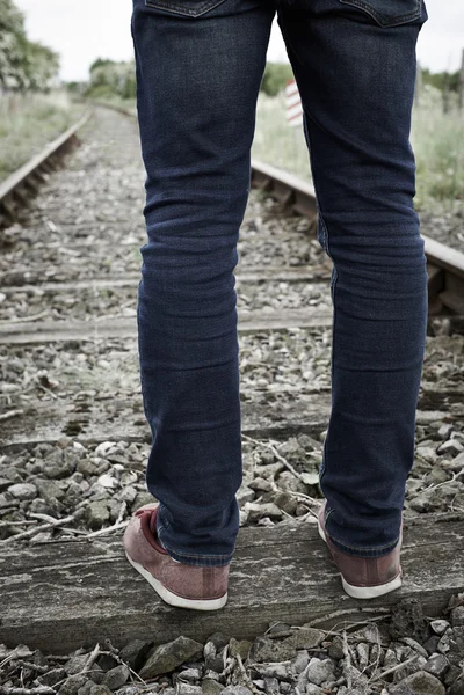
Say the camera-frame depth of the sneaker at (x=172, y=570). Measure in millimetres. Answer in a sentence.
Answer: In camera coordinates, the sneaker at (x=172, y=570) has a depth of 1812mm.
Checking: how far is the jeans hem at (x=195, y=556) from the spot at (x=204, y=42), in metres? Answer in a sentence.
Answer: The distance from the jeans hem at (x=195, y=556) to the spot at (x=204, y=42) is 0.730m.
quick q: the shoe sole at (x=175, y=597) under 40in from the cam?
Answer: no
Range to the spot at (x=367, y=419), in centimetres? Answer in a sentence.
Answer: Measured from the camera, the spot at (x=367, y=419) is 171.9cm away.
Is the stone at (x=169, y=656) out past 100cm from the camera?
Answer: yes
